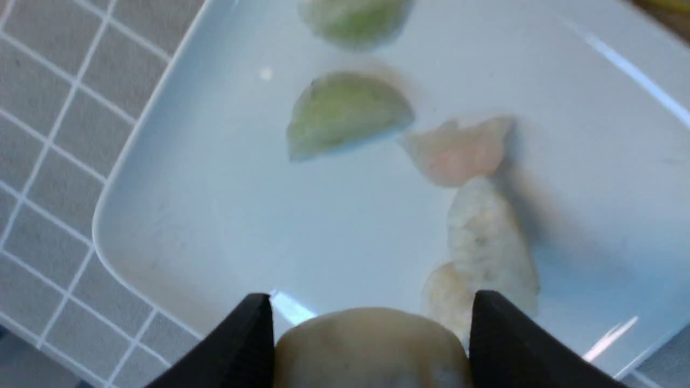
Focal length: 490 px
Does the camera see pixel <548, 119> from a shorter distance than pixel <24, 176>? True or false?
true
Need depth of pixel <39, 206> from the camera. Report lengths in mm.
253 mm
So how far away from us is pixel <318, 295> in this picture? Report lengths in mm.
244 mm
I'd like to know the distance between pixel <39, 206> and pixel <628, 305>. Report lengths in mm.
291 mm
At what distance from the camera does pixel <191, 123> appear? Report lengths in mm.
224 mm
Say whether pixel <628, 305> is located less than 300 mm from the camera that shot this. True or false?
true
